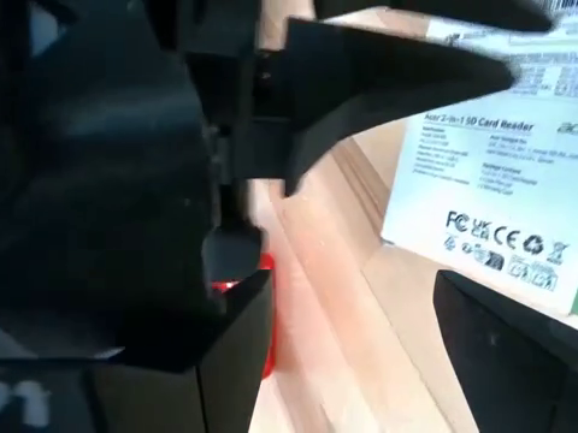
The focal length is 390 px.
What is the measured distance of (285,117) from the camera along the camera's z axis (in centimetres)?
11.0

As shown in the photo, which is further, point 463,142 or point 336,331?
point 336,331

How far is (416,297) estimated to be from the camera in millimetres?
198

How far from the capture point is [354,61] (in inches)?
4.63

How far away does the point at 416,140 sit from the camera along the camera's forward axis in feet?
0.651

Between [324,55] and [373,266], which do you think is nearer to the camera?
[324,55]

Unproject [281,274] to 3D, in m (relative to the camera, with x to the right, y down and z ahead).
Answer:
(-0.005, 0.045, 0.301)

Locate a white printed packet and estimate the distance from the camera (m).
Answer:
(524,156), 0.154 m

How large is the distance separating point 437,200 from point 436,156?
0.022m

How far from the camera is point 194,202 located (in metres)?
0.063

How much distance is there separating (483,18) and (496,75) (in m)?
0.028

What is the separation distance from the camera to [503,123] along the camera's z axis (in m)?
0.161

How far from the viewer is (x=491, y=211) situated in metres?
0.166

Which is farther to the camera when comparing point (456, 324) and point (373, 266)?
point (373, 266)

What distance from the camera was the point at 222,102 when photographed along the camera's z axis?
100 mm

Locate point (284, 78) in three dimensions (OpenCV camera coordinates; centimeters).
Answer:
(-0.1, -4.0, 11.4)

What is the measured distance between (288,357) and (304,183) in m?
0.131

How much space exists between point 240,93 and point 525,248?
131 mm
